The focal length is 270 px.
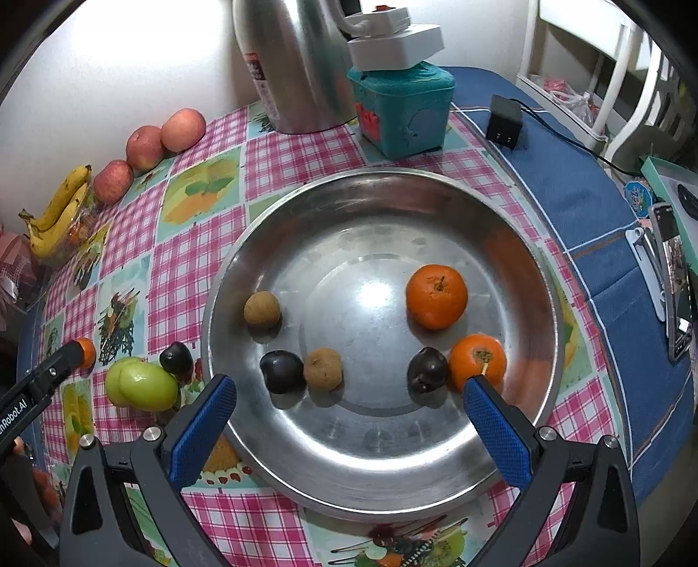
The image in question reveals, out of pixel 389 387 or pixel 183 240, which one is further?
pixel 183 240

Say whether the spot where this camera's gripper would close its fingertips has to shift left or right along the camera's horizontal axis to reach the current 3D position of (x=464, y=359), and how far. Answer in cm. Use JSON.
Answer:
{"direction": "right", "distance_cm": 6.3}

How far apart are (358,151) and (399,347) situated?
195mm

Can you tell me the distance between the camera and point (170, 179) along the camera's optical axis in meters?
0.278

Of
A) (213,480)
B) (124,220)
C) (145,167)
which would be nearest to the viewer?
(213,480)

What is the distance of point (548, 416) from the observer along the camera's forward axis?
10.9cm

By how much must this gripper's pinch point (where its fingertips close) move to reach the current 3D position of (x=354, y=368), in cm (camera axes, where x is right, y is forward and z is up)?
(0.3, 3.9, -0.7)

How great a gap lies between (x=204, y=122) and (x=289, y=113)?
0.560 ft

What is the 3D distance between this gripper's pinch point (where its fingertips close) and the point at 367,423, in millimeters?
49

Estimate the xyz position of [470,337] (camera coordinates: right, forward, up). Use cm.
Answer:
(7.1, 14.3, -2.1)

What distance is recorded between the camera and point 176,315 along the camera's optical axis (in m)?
0.201

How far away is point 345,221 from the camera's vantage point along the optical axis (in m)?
0.202

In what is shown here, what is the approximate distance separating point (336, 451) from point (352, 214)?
0.169 meters

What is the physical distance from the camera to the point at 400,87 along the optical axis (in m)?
0.153

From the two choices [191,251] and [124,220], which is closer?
[191,251]

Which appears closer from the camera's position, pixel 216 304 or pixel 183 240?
pixel 216 304

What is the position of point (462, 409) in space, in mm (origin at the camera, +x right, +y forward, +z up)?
(72, 148, -69)

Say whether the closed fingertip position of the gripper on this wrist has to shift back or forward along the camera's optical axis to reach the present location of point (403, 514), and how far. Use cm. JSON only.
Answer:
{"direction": "back", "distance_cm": 2.5}

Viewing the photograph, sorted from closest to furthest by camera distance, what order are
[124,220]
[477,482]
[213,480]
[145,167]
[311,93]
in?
1. [477,482]
2. [213,480]
3. [311,93]
4. [124,220]
5. [145,167]

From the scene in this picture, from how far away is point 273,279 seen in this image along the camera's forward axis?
19.3cm

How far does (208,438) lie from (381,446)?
10.8 cm

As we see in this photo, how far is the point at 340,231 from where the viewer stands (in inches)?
7.99

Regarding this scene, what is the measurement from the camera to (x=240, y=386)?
15.7 centimetres

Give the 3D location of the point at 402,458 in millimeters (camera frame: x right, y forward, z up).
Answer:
(34, 142, -97)

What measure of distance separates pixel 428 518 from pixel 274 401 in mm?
129

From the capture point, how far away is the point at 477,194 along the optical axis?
0.538ft

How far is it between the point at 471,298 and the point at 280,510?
0.199 meters
